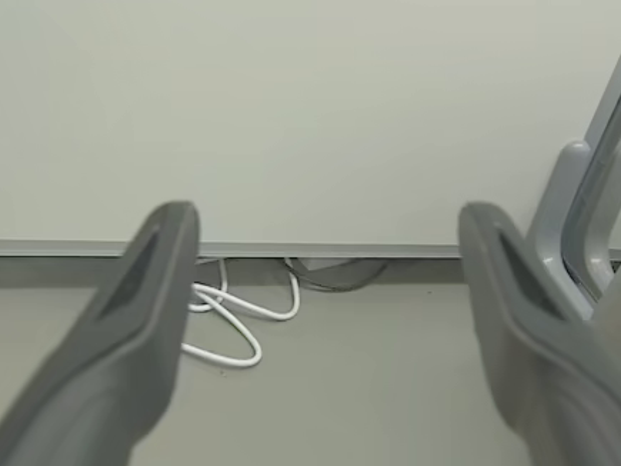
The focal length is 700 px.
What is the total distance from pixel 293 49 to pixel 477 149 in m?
0.259

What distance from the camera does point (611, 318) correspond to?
0.640 m

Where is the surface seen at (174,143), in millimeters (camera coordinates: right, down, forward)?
(-136, -91, 711)

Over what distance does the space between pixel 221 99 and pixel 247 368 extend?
0.285 m

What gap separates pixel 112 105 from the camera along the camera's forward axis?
2.207 ft

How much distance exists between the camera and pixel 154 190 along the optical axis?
0.736m

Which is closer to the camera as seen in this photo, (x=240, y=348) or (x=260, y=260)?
(x=240, y=348)

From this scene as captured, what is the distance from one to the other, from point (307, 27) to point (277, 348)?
351 mm

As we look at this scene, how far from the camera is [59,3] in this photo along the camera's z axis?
605 mm

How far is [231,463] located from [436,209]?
14.66 inches

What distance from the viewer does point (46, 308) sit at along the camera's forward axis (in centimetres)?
77.8

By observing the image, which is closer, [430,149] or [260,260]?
[430,149]

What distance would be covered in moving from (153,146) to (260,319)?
24.1cm

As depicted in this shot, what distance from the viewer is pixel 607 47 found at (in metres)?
0.752

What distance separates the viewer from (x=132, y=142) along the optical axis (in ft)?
2.293

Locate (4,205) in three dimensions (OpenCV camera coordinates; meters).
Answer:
(-0.303, -0.028, 0.711)

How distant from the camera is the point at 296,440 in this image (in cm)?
69.5

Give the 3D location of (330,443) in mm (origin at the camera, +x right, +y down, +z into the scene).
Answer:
(21, 205, 698)

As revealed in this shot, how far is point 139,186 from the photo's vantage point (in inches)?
28.78

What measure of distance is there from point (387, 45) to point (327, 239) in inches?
9.71
